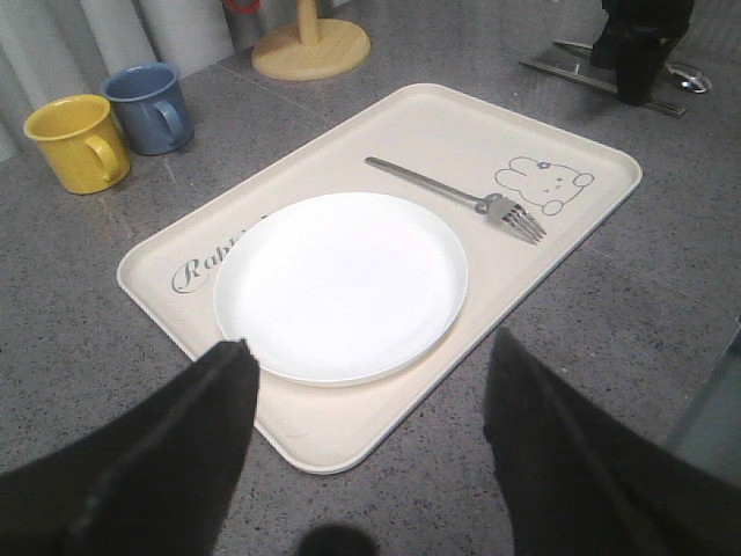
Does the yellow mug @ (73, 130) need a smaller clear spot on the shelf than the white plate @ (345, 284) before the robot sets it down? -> Yes
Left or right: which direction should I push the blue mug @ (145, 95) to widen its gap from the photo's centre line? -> Left
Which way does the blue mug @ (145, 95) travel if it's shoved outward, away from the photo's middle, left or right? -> Left
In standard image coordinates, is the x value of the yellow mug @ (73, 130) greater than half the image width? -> No
